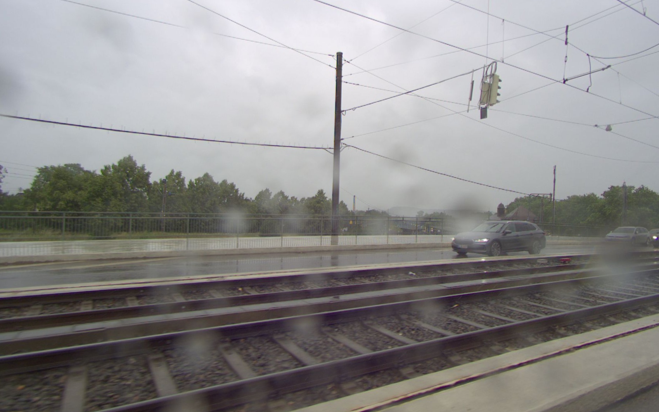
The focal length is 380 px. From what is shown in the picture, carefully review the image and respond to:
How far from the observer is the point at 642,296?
6.77 m

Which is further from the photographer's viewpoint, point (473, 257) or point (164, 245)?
point (164, 245)

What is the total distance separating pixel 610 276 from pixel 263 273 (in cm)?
807

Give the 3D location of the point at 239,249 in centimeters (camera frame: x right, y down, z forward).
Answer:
(-373, 173, 1577)

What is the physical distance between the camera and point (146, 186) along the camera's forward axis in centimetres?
6073

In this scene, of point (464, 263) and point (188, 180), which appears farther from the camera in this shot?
point (188, 180)

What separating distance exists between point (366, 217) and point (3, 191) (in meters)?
77.8

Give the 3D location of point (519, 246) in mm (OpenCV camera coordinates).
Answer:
(8191, 1667, 16621)

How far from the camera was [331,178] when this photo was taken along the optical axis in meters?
24.2

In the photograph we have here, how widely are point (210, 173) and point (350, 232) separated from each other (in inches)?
2328

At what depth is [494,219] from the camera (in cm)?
3150

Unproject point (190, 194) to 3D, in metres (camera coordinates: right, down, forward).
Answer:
(-27.13, -2.05, 74.12)

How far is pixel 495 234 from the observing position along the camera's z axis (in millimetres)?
16041

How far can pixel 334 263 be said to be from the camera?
33.4 feet

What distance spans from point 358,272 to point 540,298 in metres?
3.80

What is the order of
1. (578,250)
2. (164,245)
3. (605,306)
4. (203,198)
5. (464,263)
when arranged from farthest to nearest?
1. (203,198)
2. (578,250)
3. (164,245)
4. (464,263)
5. (605,306)

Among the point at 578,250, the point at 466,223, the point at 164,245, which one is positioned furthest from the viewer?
the point at 466,223

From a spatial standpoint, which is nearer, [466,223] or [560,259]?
[560,259]

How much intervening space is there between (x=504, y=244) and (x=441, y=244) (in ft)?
19.7

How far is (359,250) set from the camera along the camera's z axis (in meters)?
18.9

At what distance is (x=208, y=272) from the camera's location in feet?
27.0

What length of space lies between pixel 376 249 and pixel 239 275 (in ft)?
40.1

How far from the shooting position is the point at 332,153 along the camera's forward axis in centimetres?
2436
